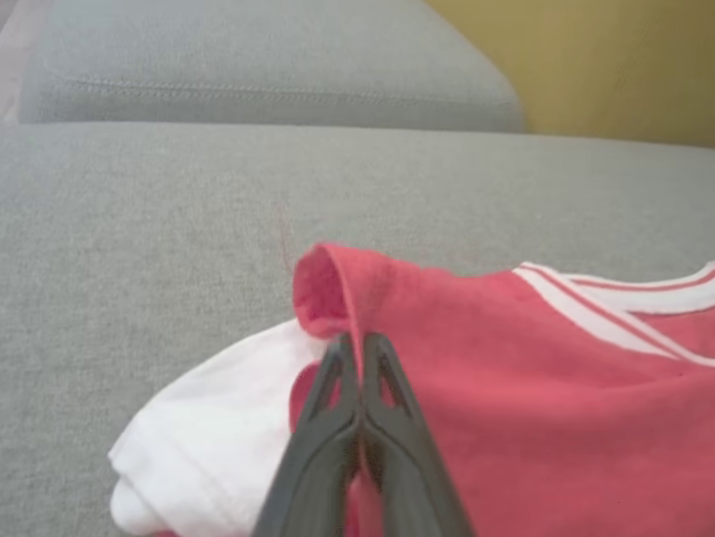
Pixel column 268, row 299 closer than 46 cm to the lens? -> yes
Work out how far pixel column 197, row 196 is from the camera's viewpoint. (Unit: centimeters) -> I'd estimate 25.1 cm.
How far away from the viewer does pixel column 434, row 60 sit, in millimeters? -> 572 mm.
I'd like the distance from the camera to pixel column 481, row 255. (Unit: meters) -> 0.246 m.
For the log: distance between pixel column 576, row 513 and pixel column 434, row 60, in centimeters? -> Straight line: 54.6 cm.
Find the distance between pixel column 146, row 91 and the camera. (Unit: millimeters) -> Maybe 440 mm.
